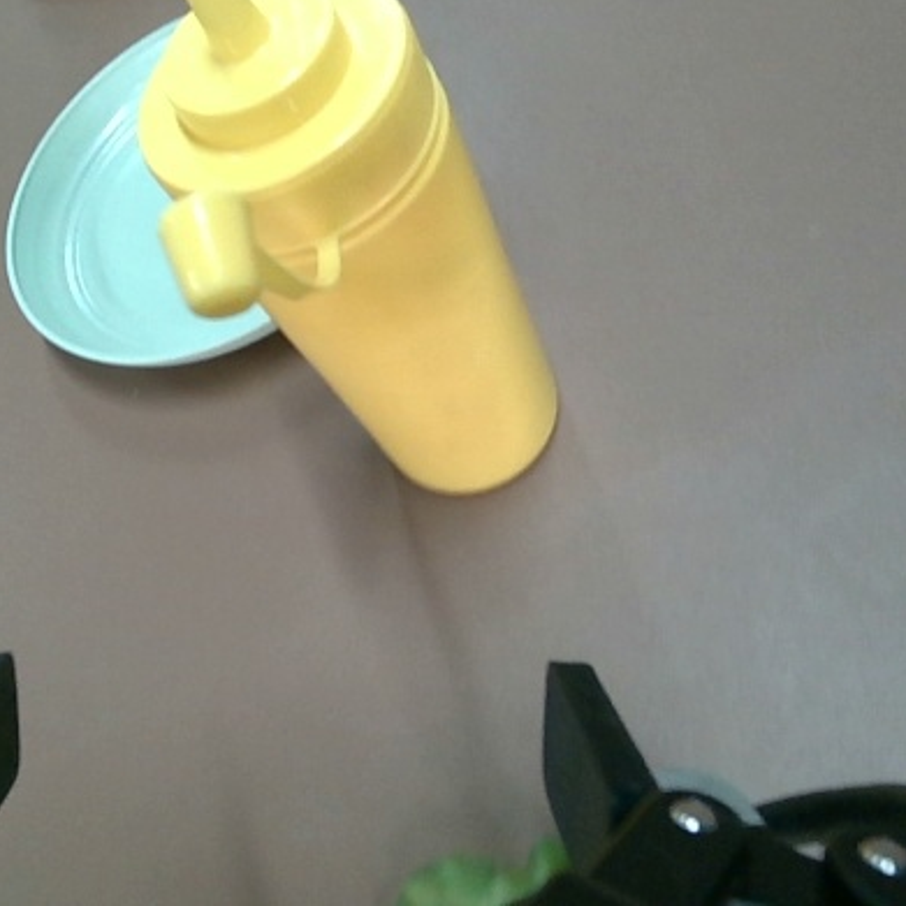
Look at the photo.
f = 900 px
**If the yellow squeeze bottle at (300, 140) swapped spots with whatever lies at the centre of the frame, would the yellow squeeze bottle at (300, 140) head left or right?**
Right.

**Someone sees this photo directly on a screen. Which half, right or left, should they look at to find the yellow squeeze bottle at (300, 140)?**
Left.

